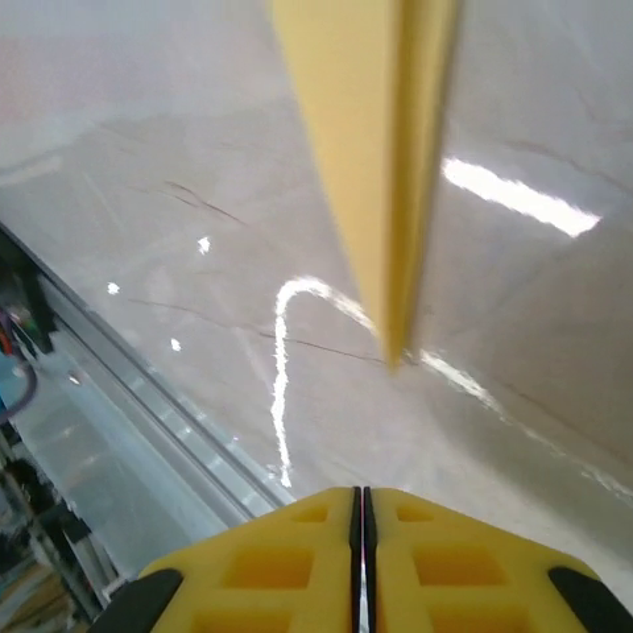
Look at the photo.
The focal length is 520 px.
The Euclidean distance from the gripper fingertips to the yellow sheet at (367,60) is 8 cm.
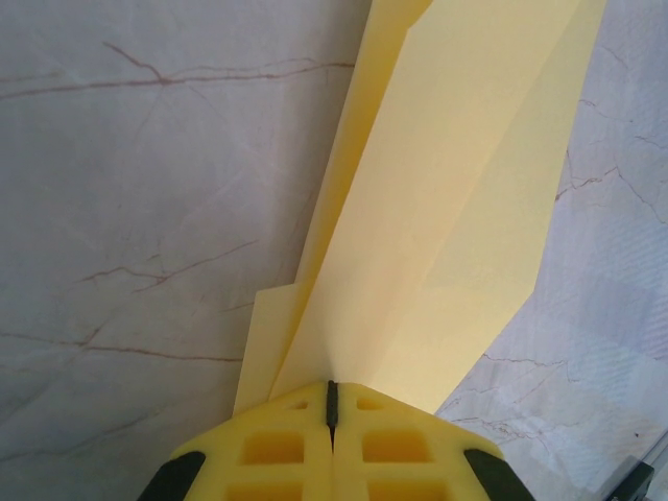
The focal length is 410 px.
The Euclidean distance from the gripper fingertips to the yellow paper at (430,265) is 4 cm.
